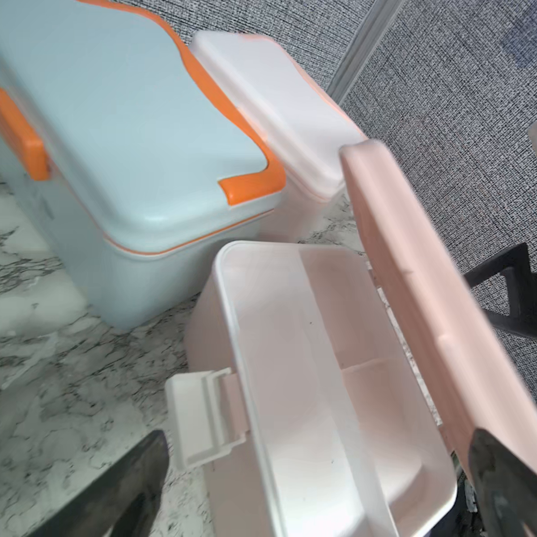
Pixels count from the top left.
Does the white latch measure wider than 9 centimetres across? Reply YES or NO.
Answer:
NO
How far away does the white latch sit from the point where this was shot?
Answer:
16.2 centimetres
